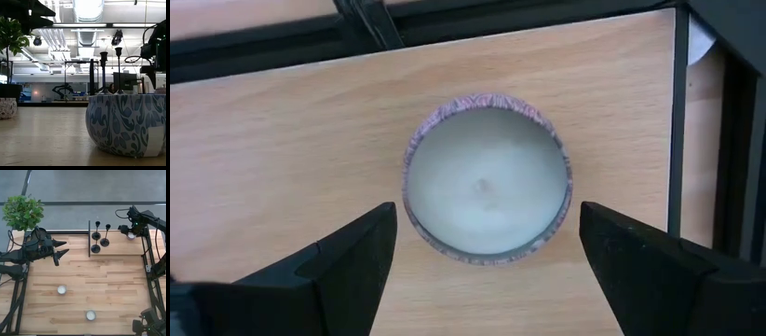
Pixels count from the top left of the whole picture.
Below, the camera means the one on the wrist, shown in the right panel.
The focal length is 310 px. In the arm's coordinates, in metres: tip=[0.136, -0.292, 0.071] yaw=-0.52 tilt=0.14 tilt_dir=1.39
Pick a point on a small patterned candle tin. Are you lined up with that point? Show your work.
Small patterned candle tin: pixel (486, 172)
Going straight down, the gripper lands at: (494, 210)
Offset right in the image ≈ -0.004 m
Offset up in the image ≈ 0.015 m
Image right, in the arm's axes = (cos(yaw), sin(yaw)) = (cos(-0.52), sin(-0.52)) = (0.868, -0.497)
Image up, in the arm's axes = (-sin(yaw), cos(yaw)) = (0.497, 0.868)
Move = offset right × image right + offset up × image up = -0.004 × (0.868, -0.497) + 0.015 × (0.497, 0.868) = (0.004, 0.015) m
Goal = tip + move = (0.136, -0.292) + (0.004, 0.015) = (0.140, -0.277) m
Distance to move = √(0.004² + 0.015²) = 0.016 m
Lined up (within 0.02 m)? 0.016 < 0.02, so yes
